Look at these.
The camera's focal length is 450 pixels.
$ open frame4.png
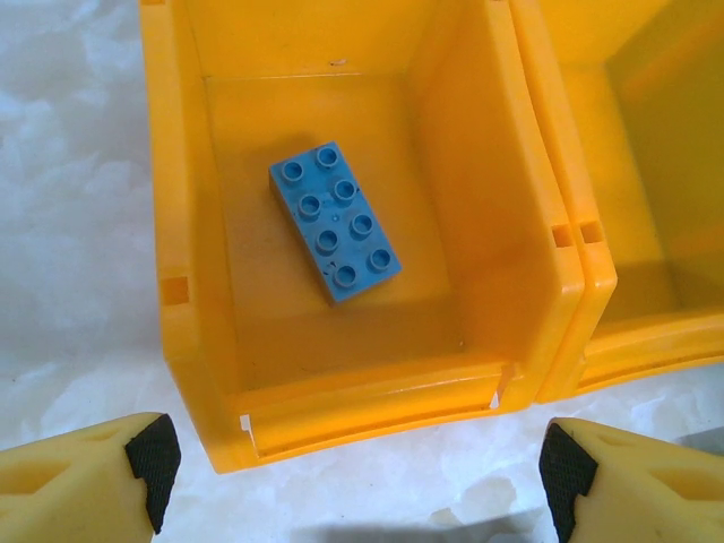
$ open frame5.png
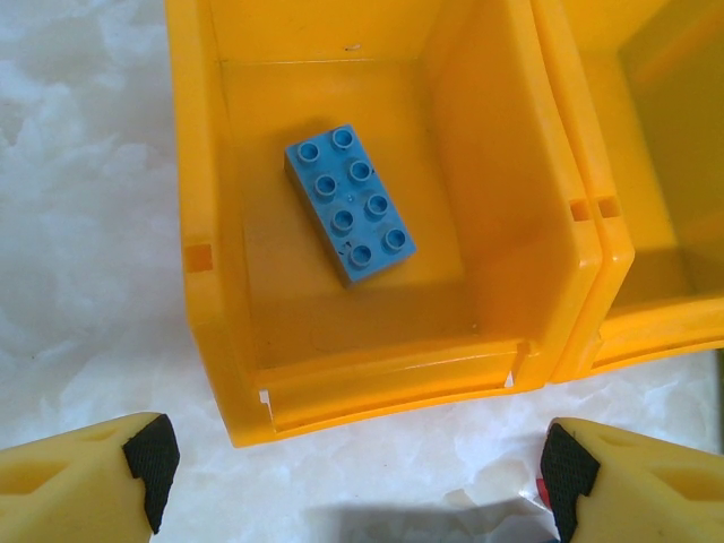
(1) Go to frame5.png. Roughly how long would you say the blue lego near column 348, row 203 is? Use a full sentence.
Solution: The span of the blue lego near column 348, row 203 along its longest direction is 6.4 cm.
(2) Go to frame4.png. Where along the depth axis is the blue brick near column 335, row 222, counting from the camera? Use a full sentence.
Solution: Along the camera's viewing axis, the blue brick near column 335, row 222 is 18.5 cm out.
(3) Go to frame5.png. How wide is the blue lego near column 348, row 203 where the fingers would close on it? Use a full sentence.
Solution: A gripper closing on the blue lego near column 348, row 203 needs an opening of about 3.1 cm.
